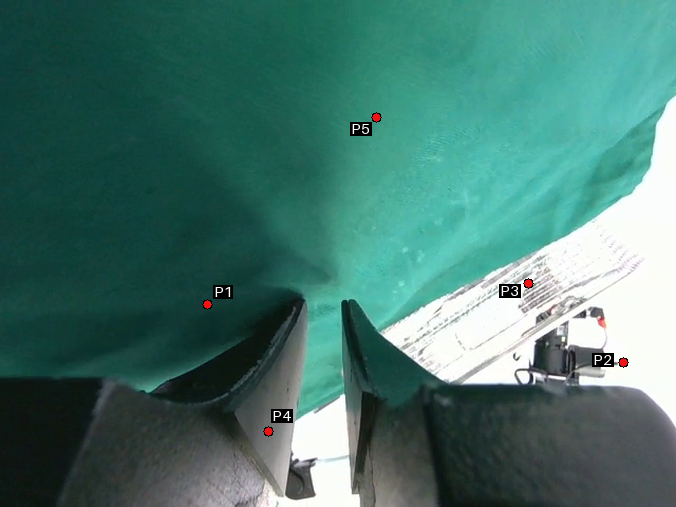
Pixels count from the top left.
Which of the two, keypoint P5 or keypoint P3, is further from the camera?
Keypoint P3
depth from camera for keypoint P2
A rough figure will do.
89 cm
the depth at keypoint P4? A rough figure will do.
8 cm
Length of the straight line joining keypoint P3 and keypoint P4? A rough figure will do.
28 cm
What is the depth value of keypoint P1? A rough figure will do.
11 cm
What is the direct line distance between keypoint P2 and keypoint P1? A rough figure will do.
104 cm
